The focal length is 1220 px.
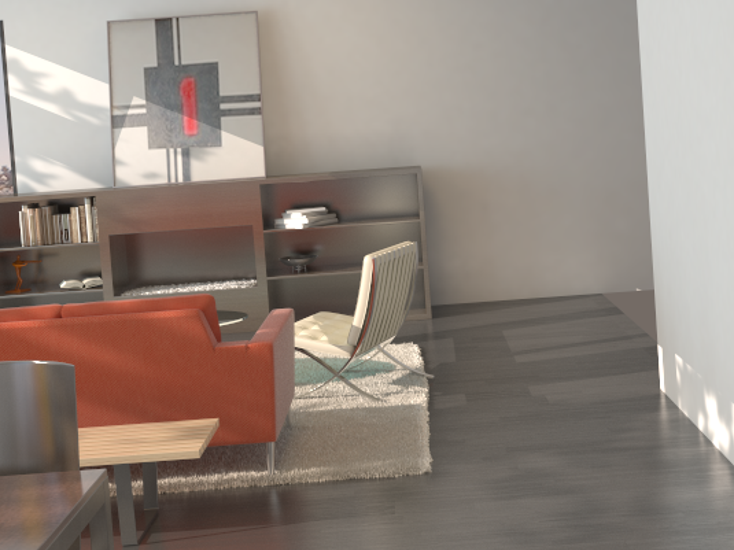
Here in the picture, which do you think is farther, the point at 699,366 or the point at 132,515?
the point at 699,366

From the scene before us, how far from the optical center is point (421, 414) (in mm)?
6282

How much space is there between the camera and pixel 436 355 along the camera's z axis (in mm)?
7947

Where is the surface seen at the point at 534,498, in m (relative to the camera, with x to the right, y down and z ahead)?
(0.67, 0.89, 4.91)

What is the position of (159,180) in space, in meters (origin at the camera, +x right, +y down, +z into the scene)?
(-1.63, -0.75, 9.64)

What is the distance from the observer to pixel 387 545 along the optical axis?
14.9ft

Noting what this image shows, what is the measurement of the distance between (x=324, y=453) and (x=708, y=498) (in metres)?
1.81

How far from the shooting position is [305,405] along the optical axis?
6.64 meters

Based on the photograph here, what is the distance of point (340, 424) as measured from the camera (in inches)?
245

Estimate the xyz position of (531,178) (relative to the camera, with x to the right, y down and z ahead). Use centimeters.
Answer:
(135, -79, 991)

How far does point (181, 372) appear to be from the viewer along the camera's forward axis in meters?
5.28

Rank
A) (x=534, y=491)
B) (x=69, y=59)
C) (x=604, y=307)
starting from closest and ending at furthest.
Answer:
(x=534, y=491)
(x=604, y=307)
(x=69, y=59)

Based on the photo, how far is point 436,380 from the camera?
23.7 feet

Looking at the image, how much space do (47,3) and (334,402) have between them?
194 inches

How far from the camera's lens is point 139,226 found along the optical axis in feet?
30.8

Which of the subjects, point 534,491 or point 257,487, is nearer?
point 534,491

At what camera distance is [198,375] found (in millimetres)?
5279

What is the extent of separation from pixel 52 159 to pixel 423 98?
10.1 ft

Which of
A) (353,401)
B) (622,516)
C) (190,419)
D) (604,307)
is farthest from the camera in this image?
(604,307)

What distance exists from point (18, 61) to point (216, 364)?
18.3ft

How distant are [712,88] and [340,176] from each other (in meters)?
4.66

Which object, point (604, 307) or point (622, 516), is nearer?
point (622, 516)

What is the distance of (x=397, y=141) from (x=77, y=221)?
259 centimetres
